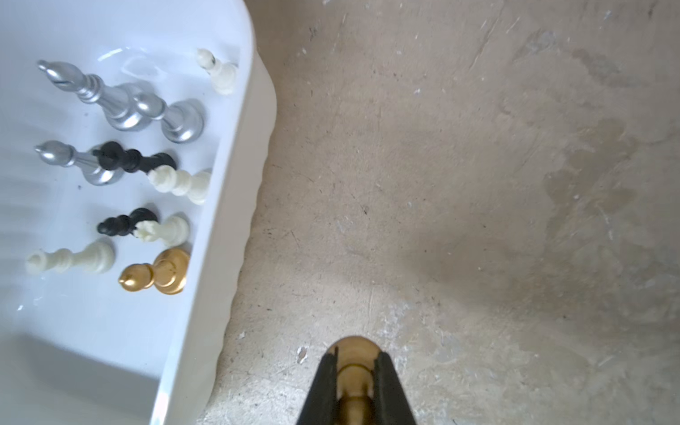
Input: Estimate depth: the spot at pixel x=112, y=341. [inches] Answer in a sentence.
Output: From the lens, the spot at pixel x=112, y=341 is about 7.8in away.
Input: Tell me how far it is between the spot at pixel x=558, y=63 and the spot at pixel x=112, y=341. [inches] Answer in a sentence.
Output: The segment joining the spot at pixel x=558, y=63 and the spot at pixel x=112, y=341 has a length of 12.5in.
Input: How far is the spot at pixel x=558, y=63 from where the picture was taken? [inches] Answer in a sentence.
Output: The spot at pixel x=558, y=63 appears at a camera distance of 6.8in.
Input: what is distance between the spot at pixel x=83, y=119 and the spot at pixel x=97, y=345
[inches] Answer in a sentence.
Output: distance from the spot at pixel x=83, y=119 to the spot at pixel x=97, y=345 is roughly 5.5in
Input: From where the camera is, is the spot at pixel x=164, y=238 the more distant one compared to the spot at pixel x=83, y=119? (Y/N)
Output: N
